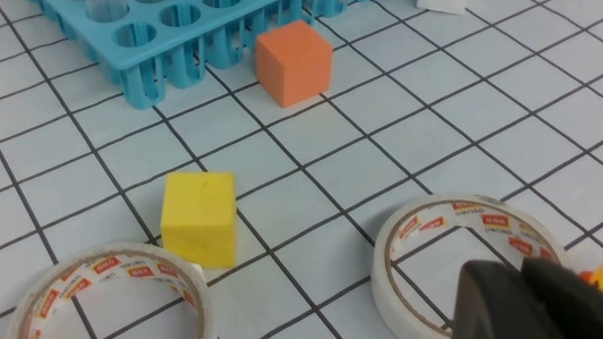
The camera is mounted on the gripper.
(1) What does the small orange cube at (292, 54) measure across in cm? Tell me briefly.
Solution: Just about 5 centimetres.
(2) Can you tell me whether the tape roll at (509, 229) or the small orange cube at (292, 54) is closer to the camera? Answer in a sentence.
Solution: The tape roll is the nearer one.
